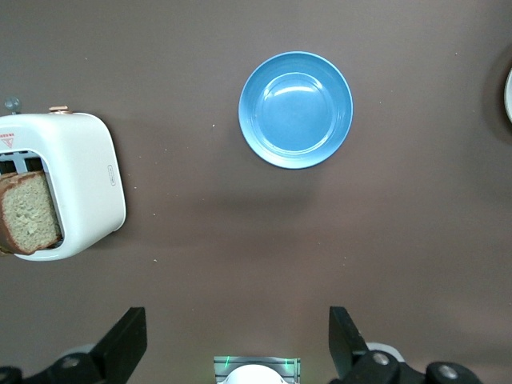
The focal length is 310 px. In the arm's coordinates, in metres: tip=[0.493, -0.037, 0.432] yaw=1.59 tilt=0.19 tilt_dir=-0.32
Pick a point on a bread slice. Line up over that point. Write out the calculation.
Bread slice: pixel (29, 223)
Where the gripper would land: (268, 166)
Offset right in the image ≈ -0.327 m
Offset up in the image ≈ -0.042 m
Image right, in the arm's axes = (cos(yaw), sin(yaw)) = (cos(1.59), sin(1.59)) = (-0.019, 1.000)
Image up, in the arm's axes = (-sin(yaw), cos(yaw)) = (-1.000, -0.019)
Move = offset right × image right + offset up × image up = -0.327 × (-0.019, 1.000) + (-0.042) × (-1.000, -0.019) = (0.048, -0.326) m
Target = tip + move = (0.493, -0.037) + (0.048, -0.326) = (0.541, -0.363) m
Distance to move = √(0.048² + (-0.326)²) = 0.330 m
Lined up before the move (within 0.02 m)? 0.330 ≥ 0.02, so no
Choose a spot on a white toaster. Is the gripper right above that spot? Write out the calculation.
White toaster: pixel (68, 144)
Where the gripper would land: (268, 166)
Offset right in the image ≈ -0.295 m
Offset up in the image ≈ 0.061 m
Image right, in the arm's axes = (cos(yaw), sin(yaw)) = (cos(1.59), sin(1.59)) = (-0.019, 1.000)
Image up, in the arm's axes = (-sin(yaw), cos(yaw)) = (-1.000, -0.019)
Move = offset right × image right + offset up × image up = -0.295 × (-0.019, 1.000) + 0.061 × (-1.000, -0.019) = (-0.055, -0.296) m
Target = tip + move = (0.493, -0.037) + (-0.055, -0.296) = (0.438, -0.333) m
Distance to move = √((-0.055)² + (-0.296)²) = 0.301 m
Lined up (within 0.02 m)? 0.301 ≥ 0.02, so no
